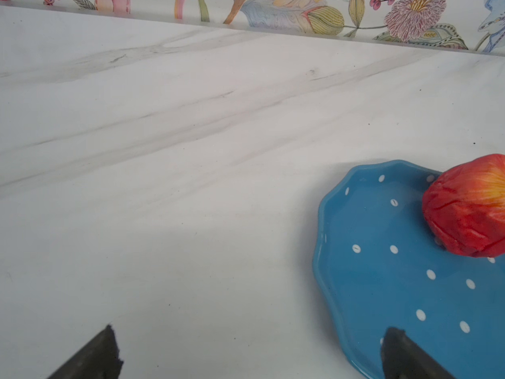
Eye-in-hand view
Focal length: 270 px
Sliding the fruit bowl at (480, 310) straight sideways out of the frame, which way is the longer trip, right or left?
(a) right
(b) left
b

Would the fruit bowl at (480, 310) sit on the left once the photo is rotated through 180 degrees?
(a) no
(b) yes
b

